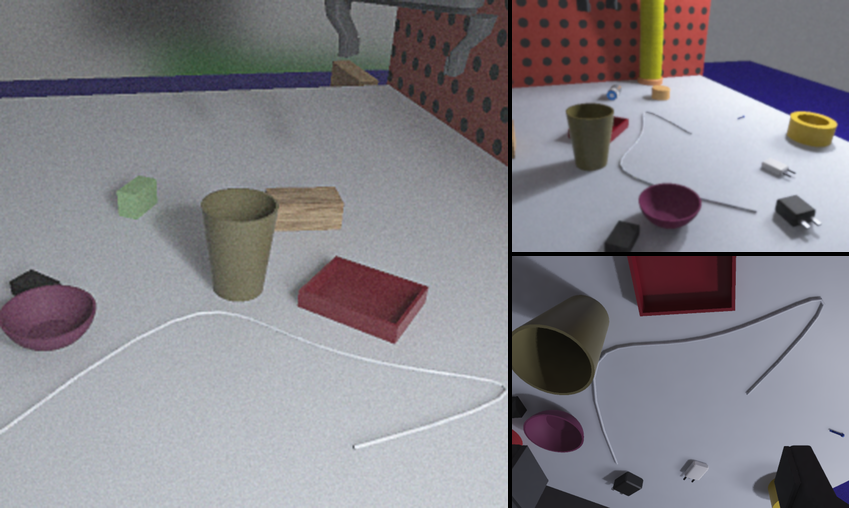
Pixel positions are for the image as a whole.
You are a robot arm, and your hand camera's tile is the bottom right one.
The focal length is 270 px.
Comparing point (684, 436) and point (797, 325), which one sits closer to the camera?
point (797, 325)

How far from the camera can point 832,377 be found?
15.62 inches

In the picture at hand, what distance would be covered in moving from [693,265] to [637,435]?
31.2 cm

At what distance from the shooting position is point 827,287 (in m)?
0.315

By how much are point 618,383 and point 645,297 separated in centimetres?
14.9

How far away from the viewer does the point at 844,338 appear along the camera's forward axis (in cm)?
35.5

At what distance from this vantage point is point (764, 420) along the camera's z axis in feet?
1.512

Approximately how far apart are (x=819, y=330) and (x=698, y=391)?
19.5cm

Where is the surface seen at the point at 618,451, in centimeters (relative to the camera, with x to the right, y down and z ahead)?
(-11.9, 13.4, 53.0)

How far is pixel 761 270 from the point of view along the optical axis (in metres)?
0.309

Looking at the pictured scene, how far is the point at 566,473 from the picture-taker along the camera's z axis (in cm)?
58.3

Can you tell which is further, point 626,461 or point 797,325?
point 626,461

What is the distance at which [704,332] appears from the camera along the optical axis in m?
0.363

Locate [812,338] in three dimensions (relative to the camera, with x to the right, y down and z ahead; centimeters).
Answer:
(18.1, -6.0, 35.8)

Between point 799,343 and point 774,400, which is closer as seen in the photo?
point 799,343

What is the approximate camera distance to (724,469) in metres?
0.552

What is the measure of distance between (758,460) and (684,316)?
1.107ft
